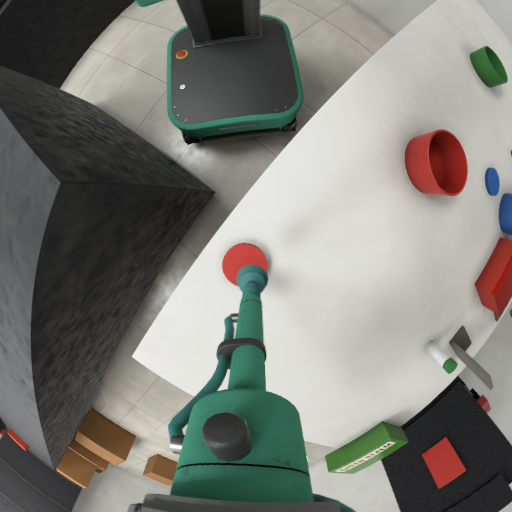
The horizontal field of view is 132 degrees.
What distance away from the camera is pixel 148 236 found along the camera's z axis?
20.58 inches

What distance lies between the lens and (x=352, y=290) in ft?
0.946

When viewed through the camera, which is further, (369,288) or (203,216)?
(203,216)

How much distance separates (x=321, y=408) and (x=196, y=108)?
92.9cm

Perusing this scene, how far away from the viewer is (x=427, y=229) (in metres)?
0.264

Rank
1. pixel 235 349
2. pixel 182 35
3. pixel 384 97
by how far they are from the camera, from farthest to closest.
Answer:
1. pixel 182 35
2. pixel 384 97
3. pixel 235 349

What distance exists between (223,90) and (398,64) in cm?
60.7

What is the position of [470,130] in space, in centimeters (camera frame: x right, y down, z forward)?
(38.4, -22.5, 21.5)

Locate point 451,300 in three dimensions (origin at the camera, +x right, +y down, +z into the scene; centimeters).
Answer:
(36.9, 8.4, 29.7)

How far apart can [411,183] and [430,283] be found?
16.9cm

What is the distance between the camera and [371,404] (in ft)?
1.185

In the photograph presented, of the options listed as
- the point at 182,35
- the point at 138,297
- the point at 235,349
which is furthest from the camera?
the point at 138,297

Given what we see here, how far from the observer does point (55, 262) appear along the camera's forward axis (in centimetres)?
20.1

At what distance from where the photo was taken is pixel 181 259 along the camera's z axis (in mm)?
1048

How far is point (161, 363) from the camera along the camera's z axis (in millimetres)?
326

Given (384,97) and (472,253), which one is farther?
(472,253)

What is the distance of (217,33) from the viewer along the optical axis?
1.639 feet

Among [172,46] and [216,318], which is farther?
[172,46]

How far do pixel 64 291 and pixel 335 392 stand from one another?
1.655ft

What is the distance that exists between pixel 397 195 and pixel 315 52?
1.091m

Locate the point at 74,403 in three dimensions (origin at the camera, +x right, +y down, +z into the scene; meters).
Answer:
(-0.945, 0.768, 0.690)

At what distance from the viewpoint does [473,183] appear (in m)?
0.241

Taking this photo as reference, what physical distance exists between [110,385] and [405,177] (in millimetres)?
2130
